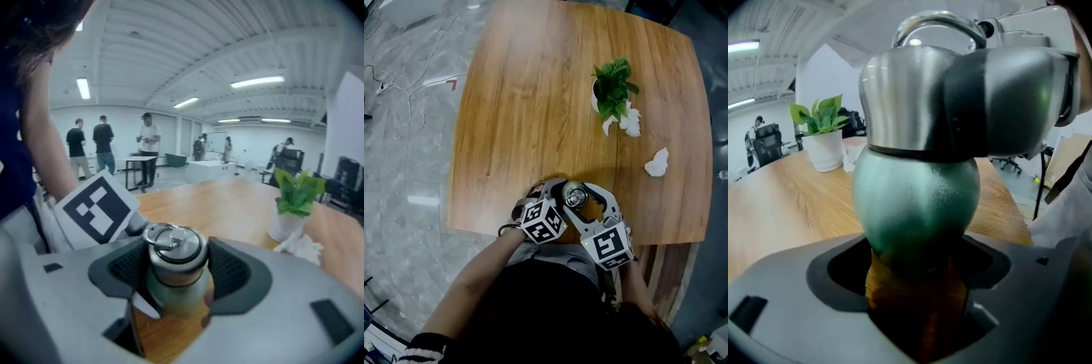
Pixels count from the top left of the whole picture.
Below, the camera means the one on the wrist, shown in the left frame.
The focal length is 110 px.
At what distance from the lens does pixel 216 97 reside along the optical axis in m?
3.128

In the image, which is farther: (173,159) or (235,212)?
(173,159)

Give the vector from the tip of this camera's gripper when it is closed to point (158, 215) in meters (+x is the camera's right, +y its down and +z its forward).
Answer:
(-0.066, 0.051, 0.220)

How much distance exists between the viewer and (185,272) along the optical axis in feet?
0.211

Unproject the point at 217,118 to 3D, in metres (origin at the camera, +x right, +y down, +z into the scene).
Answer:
(1.736, -3.124, 4.695)

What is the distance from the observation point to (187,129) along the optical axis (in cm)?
502.6

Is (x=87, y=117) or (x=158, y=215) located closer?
(x=158, y=215)

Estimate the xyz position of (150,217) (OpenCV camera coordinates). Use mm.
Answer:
(-97, 108, 312)

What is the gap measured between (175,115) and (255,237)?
17.766 feet

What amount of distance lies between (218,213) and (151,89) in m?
4.012

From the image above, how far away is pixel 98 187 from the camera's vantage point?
8.7cm

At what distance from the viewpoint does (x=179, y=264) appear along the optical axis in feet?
0.217

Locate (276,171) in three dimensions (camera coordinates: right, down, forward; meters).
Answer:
(0.242, -0.027, 0.222)

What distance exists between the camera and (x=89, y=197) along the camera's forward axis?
0.252ft

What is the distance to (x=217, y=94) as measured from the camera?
2.888 metres

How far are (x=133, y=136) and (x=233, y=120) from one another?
453.5 cm

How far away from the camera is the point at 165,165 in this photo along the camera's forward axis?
4.615 meters

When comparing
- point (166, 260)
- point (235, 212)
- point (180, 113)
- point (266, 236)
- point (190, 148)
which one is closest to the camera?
point (166, 260)

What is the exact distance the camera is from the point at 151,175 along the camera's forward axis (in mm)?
2542

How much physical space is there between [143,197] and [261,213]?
0.469m

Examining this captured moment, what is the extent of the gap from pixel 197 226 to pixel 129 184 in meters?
2.694

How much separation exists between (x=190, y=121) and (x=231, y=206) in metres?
5.572

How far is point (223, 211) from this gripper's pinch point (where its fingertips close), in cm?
29.3

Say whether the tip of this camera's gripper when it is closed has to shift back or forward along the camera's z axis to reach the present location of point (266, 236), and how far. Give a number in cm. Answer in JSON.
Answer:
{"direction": "forward", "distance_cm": 12.1}

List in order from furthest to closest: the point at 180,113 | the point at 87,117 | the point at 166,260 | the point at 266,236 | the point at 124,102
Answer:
the point at 180,113
the point at 124,102
the point at 87,117
the point at 266,236
the point at 166,260

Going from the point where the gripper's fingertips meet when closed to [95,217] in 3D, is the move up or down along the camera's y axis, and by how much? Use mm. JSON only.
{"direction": "up", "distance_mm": 23}

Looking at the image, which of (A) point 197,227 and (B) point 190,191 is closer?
(A) point 197,227
